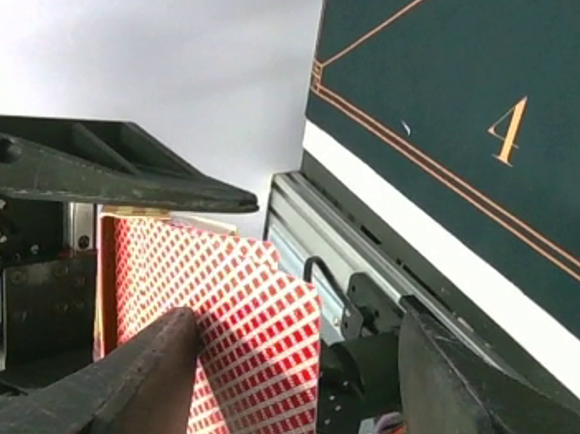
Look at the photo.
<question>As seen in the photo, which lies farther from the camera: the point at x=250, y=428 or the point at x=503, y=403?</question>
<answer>Of the point at x=250, y=428 and the point at x=503, y=403, the camera is farther from the point at x=250, y=428.</answer>
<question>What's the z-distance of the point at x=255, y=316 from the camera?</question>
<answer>Seen from the camera, the point at x=255, y=316 lies at a depth of 13.0 cm.</answer>
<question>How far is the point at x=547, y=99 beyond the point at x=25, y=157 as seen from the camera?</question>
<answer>The difference in camera distance, the point at x=547, y=99 minus the point at x=25, y=157, is 17.0 cm.</answer>
